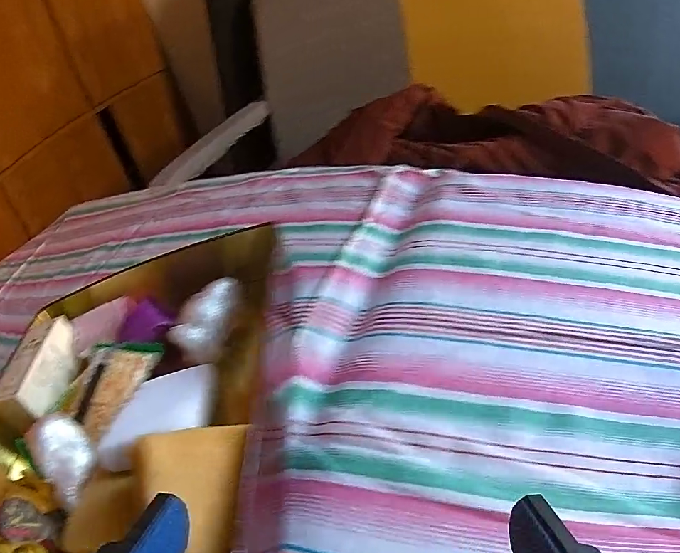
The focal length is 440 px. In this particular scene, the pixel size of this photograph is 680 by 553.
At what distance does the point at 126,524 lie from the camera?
165 millimetres

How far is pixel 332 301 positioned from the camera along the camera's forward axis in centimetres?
32.9

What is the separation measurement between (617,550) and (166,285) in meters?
0.381

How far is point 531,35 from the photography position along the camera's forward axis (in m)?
0.739

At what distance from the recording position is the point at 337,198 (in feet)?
1.505

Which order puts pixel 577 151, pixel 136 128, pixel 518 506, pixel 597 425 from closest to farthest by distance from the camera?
1. pixel 518 506
2. pixel 597 425
3. pixel 577 151
4. pixel 136 128

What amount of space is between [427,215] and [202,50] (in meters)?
1.283

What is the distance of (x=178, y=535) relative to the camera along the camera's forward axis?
9.3 centimetres

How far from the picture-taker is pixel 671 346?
8.93 inches

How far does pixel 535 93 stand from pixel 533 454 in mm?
834

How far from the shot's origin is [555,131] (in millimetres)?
478

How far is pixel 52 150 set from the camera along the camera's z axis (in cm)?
97.6

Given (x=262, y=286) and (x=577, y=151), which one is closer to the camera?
(x=262, y=286)

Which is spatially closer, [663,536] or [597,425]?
[663,536]

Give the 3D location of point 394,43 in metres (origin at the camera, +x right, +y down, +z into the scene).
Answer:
(0.113, -0.525, 0.869)

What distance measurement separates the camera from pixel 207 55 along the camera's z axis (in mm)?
1308

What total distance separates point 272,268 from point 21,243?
0.987 meters

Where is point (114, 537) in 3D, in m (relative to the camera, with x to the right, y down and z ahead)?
(-0.109, 0.116, 0.159)

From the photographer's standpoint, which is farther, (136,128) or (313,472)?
(136,128)

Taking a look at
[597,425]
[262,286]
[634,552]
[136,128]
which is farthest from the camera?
[136,128]

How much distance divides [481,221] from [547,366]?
0.543ft

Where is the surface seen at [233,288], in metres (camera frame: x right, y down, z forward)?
(-0.079, 0.007, 0.323)

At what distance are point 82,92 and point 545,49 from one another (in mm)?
1178
